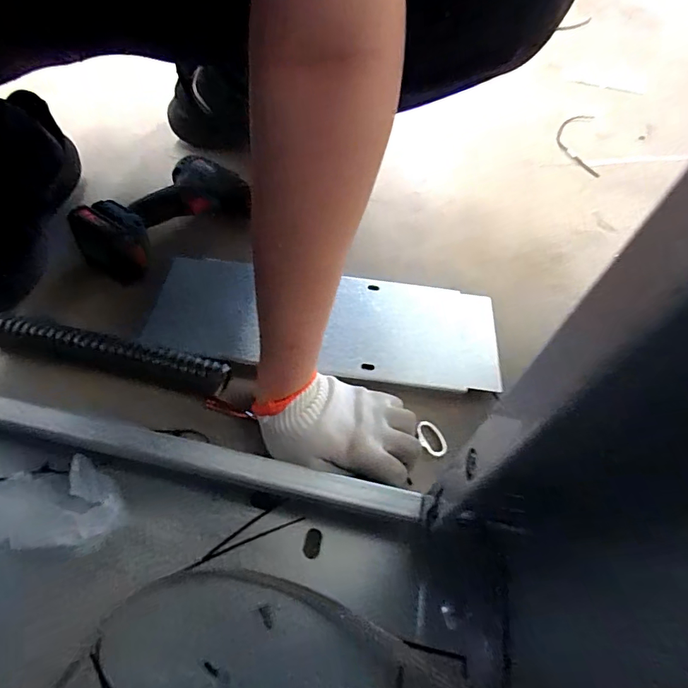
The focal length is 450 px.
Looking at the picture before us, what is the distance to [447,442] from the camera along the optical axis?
0.452 metres

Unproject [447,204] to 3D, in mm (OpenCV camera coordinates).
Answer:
(155, -209, 677)

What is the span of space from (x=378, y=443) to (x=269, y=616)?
6.27 inches

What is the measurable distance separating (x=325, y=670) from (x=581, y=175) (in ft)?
2.458

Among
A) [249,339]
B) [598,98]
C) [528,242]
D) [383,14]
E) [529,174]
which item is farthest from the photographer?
[598,98]

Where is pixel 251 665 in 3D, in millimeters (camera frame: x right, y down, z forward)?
(-69, 237, 337)

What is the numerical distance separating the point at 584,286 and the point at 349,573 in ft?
1.518

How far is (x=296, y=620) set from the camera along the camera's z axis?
357 mm

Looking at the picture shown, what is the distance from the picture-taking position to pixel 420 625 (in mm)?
363

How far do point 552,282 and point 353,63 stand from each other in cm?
44.7

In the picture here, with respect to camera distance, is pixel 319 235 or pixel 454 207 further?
pixel 454 207

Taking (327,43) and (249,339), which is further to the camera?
(249,339)

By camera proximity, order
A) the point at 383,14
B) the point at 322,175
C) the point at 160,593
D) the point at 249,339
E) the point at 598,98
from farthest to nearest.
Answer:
the point at 598,98 → the point at 249,339 → the point at 160,593 → the point at 322,175 → the point at 383,14

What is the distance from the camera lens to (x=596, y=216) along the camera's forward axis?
26.53 inches

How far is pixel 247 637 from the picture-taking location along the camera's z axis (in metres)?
0.346

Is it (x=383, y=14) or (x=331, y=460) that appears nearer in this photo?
(x=383, y=14)

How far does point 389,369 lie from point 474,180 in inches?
15.82

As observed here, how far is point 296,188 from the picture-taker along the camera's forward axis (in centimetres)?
31.4

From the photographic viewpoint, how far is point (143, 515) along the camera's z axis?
38.1 centimetres

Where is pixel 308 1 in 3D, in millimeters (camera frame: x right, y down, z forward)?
(-20, -190, 242)

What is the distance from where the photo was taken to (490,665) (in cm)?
33.5

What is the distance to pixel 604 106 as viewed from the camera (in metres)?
0.853

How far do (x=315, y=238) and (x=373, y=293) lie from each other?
0.212 meters
